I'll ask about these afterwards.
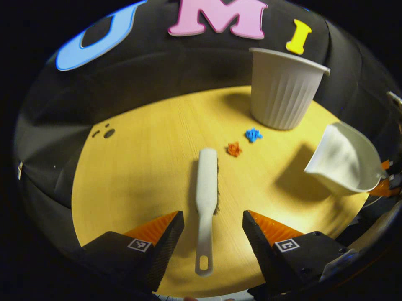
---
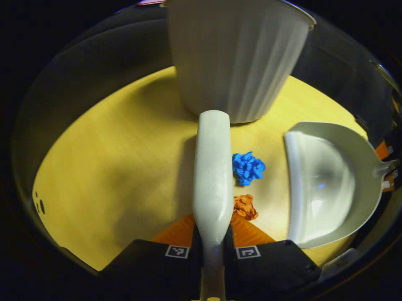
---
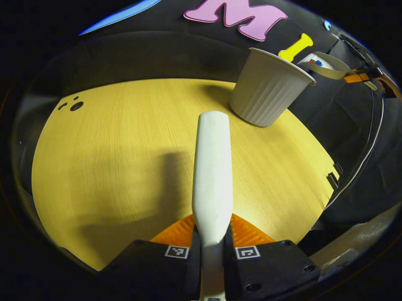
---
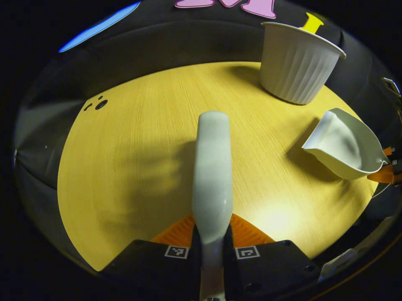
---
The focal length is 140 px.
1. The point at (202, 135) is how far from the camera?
about 12.4 cm
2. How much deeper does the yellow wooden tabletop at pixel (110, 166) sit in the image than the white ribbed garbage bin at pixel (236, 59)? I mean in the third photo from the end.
about 5.8 cm
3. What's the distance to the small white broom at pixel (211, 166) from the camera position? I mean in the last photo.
about 10.6 cm
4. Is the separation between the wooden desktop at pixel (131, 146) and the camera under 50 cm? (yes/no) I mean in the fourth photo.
yes
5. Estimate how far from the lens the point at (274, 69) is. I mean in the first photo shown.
about 22.2 cm
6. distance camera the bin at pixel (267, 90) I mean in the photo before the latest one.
about 29.2 cm
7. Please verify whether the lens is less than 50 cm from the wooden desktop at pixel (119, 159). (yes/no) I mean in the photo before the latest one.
yes
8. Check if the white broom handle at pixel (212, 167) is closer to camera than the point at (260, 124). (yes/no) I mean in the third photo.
yes
